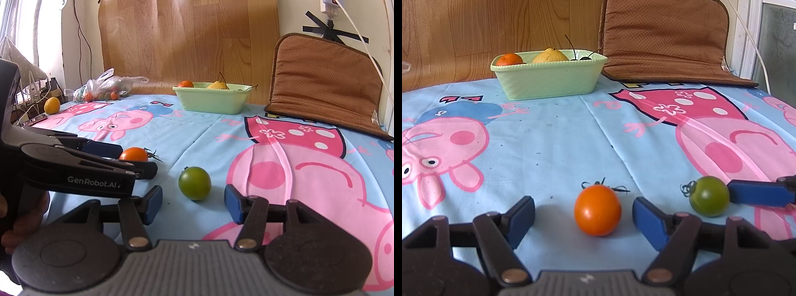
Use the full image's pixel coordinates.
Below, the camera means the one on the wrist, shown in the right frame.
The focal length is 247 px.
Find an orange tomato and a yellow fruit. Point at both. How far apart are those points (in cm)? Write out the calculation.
Orange tomato: pixel (597, 210), depth ~ 13.4 cm
Yellow fruit: pixel (550, 55), depth ~ 35.6 cm
Gap across the image ~ 18.4 cm
Depth gap = 35.6 - 13.4 = 22.2 cm
Straight-line distance = sqrt(gap across the image**2 + depth gap**2) = sqrt(18.4**2 + 22.2**2) = 28.8 cm
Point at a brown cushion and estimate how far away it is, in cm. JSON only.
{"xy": [666, 31], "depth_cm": 52.1}
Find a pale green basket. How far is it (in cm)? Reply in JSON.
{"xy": [548, 76], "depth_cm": 31.8}
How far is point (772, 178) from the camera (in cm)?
18.6
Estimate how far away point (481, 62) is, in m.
0.485
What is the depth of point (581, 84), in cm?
34.4
